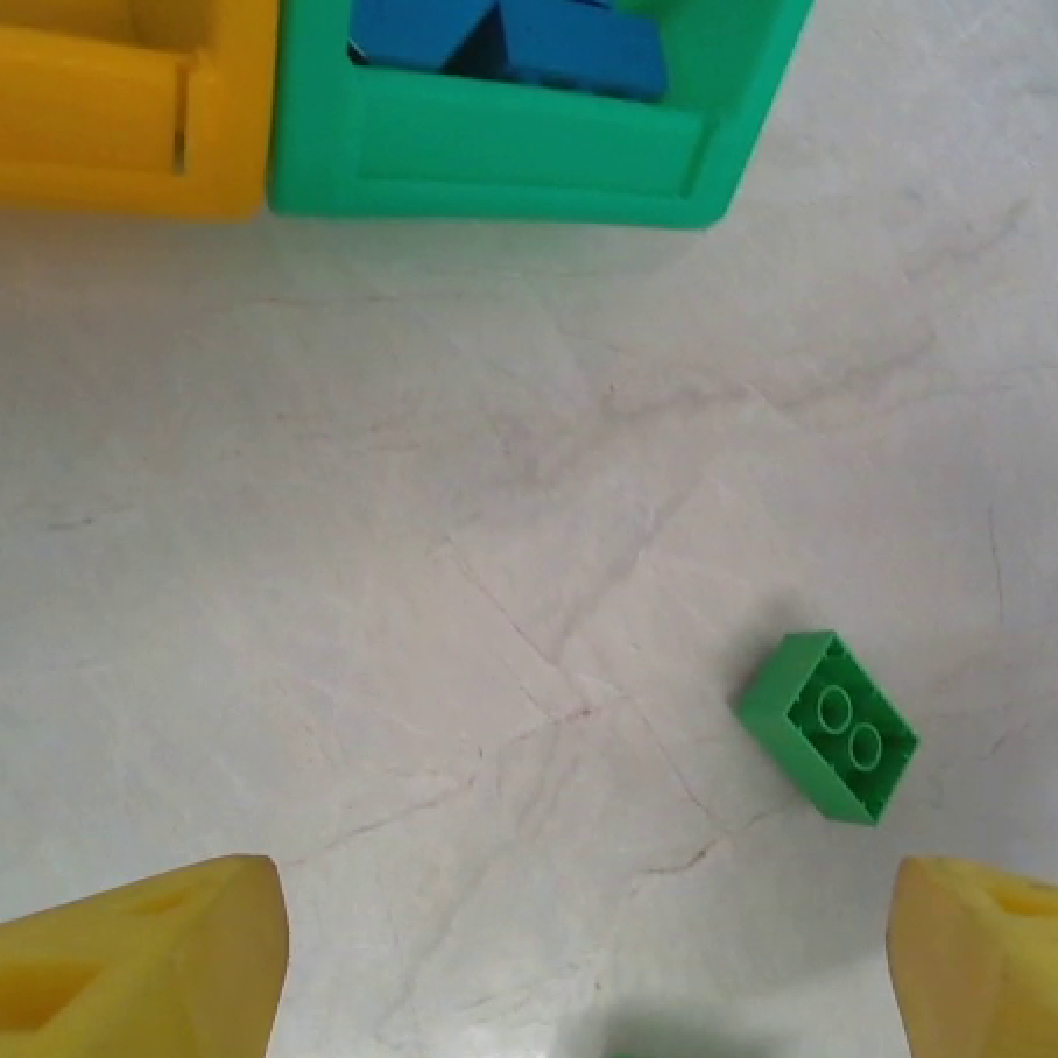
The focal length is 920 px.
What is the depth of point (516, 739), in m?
0.23
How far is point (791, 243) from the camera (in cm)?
30.0
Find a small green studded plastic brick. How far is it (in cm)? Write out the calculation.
Pixel: (814, 709)
Edge pixels: (770, 657), (892, 795)
Span in pixels = √((892 - 770)² + (795 - 657)²) = 184 px
True span ≈ 5.3 cm
Depth = focal length × true span / span in pixels = 920 × 5.3 / 184 = 26.5 cm
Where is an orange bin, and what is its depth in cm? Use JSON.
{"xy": [131, 106], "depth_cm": 15.6}
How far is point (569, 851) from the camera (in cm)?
23.1
